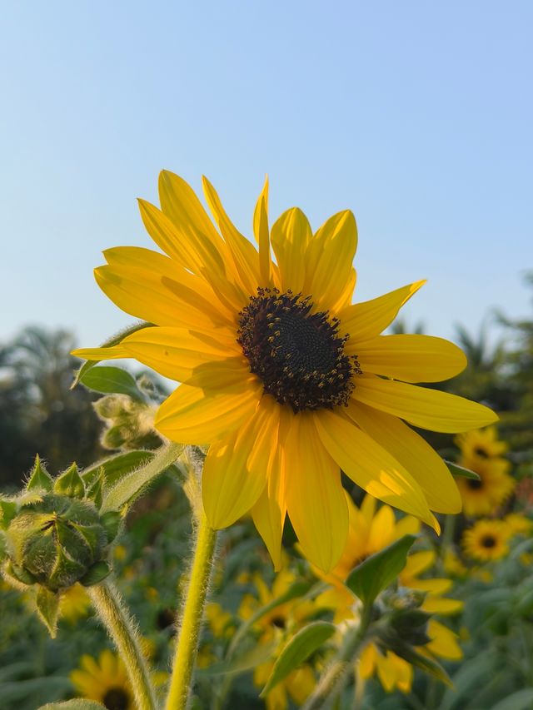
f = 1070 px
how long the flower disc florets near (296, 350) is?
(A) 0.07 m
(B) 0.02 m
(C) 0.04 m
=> C
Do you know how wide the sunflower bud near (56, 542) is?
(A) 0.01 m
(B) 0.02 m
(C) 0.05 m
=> B
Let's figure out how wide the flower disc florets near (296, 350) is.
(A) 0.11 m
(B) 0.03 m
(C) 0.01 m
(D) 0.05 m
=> B
